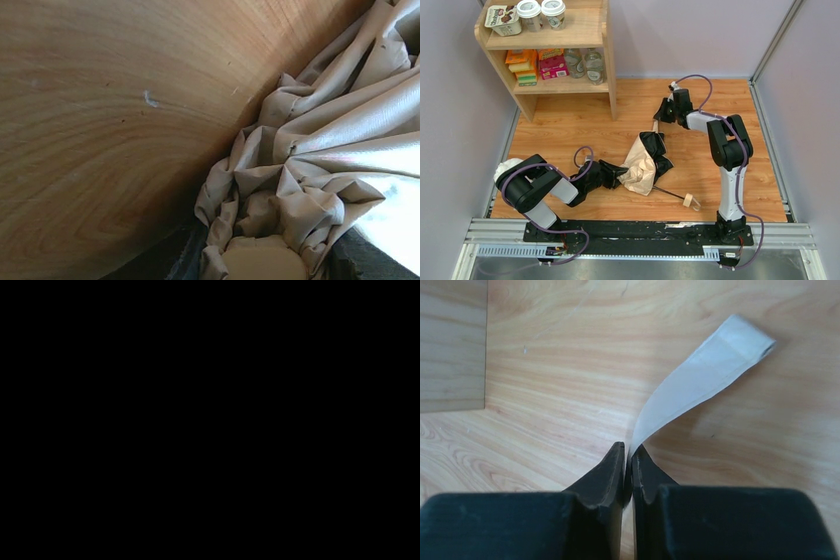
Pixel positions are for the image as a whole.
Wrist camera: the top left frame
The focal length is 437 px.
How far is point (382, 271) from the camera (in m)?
0.09
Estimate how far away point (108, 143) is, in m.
0.08
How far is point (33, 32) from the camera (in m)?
0.05
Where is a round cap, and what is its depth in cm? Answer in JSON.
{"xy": [265, 272], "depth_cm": 10.3}
